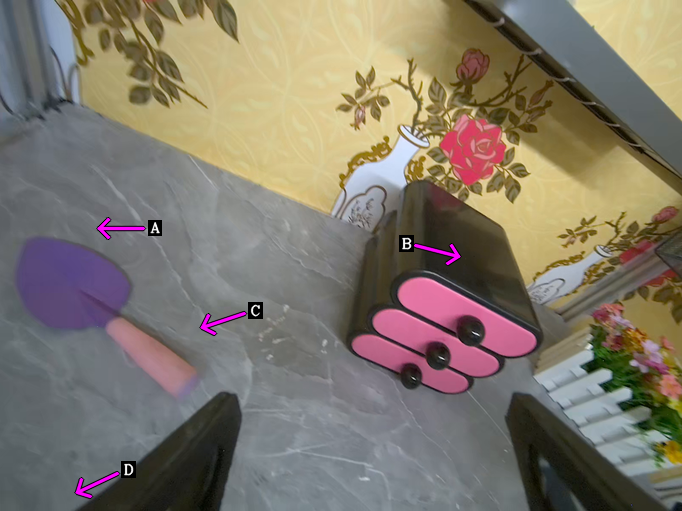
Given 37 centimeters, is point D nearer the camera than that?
Yes.
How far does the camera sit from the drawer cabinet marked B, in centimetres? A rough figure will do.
Approximately 32 centimeters.
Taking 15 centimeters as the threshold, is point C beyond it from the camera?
Yes.
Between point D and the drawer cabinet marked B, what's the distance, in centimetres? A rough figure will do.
Approximately 38 centimeters.
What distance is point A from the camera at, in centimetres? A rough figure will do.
Approximately 37 centimeters.
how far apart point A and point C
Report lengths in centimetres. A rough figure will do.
Approximately 17 centimeters.
